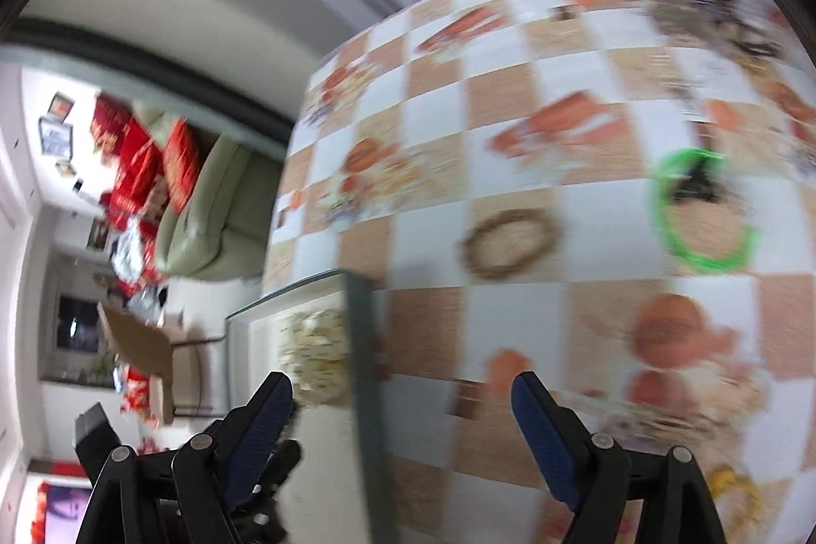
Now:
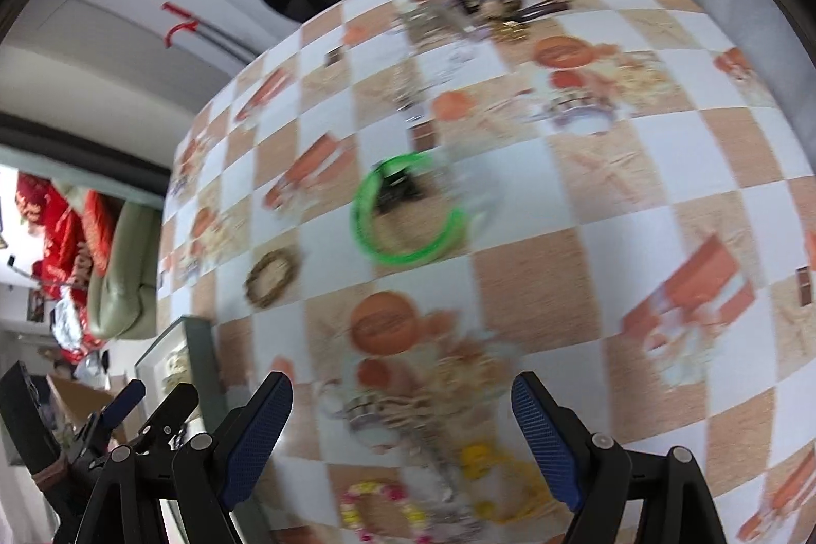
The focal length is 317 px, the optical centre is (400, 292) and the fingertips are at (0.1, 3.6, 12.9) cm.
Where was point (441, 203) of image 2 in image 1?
[730, 214]
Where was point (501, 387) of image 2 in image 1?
[754, 414]
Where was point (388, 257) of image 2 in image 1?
[687, 256]
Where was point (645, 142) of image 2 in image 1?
out of view
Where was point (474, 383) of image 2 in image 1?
[738, 408]
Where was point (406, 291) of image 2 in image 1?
[699, 299]
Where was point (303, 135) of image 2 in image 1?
[545, 83]
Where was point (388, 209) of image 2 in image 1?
[683, 202]
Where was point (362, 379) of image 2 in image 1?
[634, 394]
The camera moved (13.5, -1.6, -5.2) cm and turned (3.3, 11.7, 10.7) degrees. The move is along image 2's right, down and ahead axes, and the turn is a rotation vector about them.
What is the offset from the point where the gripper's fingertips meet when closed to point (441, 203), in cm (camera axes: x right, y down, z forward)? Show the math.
In image 1: (730, 214)
Lens distortion: too large to triangulate
Estimated depth ≈ 19.7 cm
Right of the camera ≈ 2.6 cm
Down from the camera ≈ -5.7 cm
Offset = (right, down, depth) − fingertips = (2.6, -5.7, 19.7) − (0.1, 3.6, 12.9) = (2.5, -9.3, 6.8) cm
Would closing now pinch that exact spot? no
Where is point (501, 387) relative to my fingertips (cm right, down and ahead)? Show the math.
In image 1: (754, 414)
Lens distortion: too large to triangulate
Estimated depth ≈ 16.7 cm
Right of the camera ≈ 5.7 cm
Down from the camera ≈ 5.4 cm
Offset = (right, down, depth) − fingertips = (5.7, 5.4, 16.7) − (0.1, 3.6, 12.9) = (5.6, 1.8, 3.8) cm
Would closing now pinch that exact spot? no
